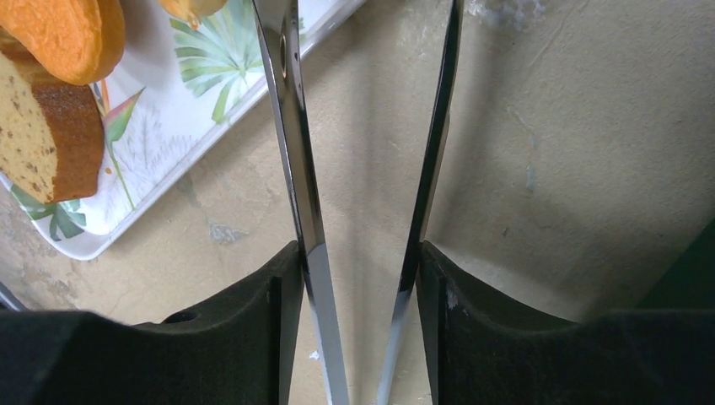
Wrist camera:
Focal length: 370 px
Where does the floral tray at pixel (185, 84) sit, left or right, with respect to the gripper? left
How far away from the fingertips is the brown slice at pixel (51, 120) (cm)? 17.5
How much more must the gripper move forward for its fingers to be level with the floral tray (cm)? 7.3
